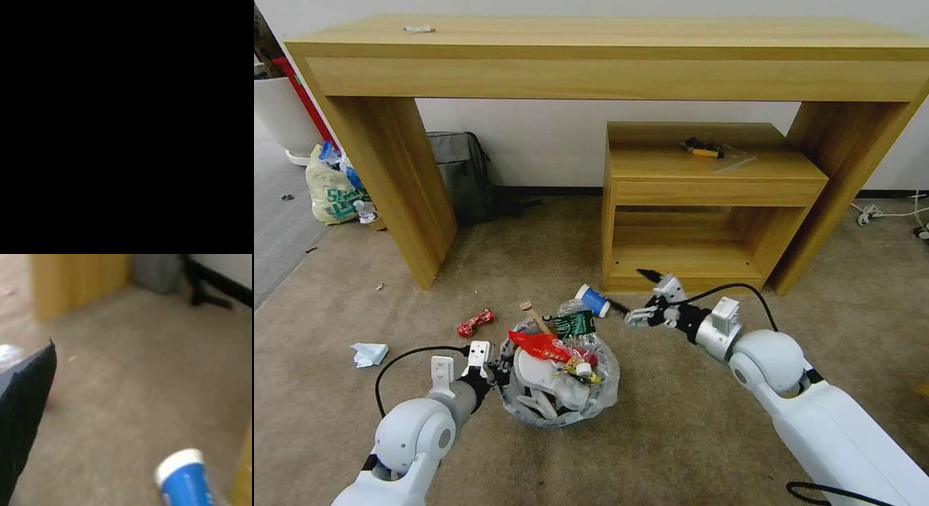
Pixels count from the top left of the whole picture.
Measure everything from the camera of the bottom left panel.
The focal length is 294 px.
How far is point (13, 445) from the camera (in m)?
0.090
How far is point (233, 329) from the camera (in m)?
0.997
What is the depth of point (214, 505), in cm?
56.3
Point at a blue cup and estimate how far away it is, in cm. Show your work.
Location: (188, 496)
Edge pixels: (166, 505), (211, 494)
Size in the image = √((211 − 166)² + (505 − 494)²) = 46 px
Physical size ≈ 8.1 cm
Depth = focal length × physical size / size in the image = 294 × 8.1 / 46 = 51.8 cm
